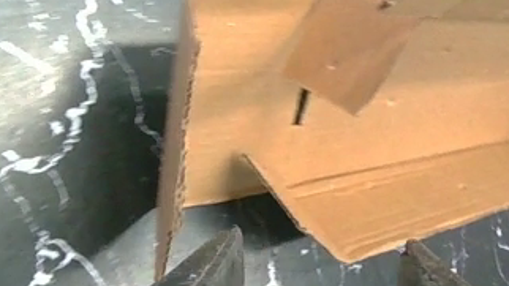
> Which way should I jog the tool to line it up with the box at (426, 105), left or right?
right
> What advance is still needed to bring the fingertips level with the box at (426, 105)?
approx. 0.132 m
